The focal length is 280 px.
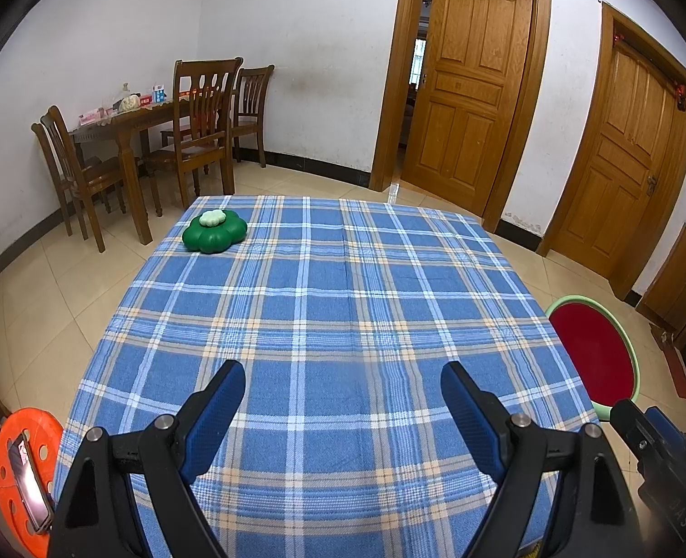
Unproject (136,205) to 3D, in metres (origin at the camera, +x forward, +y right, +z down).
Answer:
(1.111, -1.061, -0.388)

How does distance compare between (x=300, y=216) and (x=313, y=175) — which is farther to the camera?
(x=313, y=175)

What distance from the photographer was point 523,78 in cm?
117.4

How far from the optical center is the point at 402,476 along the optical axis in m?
0.167

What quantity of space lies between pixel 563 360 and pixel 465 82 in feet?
6.768

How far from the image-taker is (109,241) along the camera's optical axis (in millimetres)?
1266

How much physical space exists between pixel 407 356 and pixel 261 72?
2.387 meters

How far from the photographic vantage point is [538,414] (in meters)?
0.202

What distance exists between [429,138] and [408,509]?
2.280 m

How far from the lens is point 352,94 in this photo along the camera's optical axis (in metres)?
1.662

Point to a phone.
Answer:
(24, 468)

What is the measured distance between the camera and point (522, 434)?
0.059 meters

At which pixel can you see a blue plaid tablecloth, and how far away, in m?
(330, 322), 0.280 m

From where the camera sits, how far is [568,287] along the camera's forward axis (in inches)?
54.46

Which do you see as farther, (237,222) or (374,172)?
(374,172)

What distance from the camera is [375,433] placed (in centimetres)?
19.4

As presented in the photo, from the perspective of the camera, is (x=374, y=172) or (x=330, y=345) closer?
(x=330, y=345)

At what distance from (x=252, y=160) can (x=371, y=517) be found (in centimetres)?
266.4

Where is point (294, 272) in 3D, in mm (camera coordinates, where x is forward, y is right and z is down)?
(335, -58, -8)
